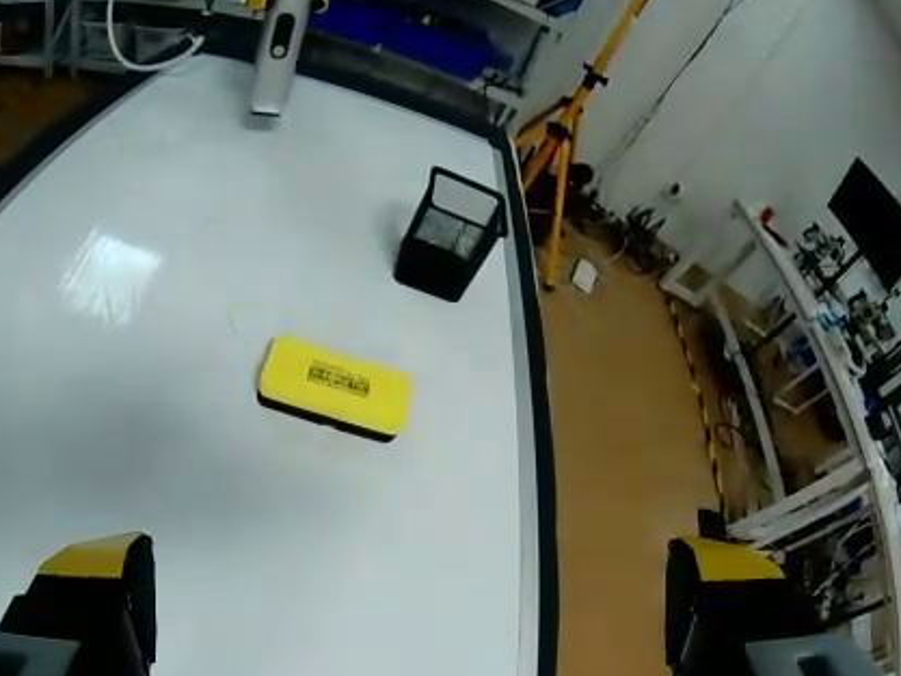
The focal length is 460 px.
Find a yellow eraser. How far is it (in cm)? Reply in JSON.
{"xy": [320, 385], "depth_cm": 32.7}
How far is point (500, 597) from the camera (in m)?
0.294
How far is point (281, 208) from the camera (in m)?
0.453
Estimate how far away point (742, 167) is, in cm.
220.5
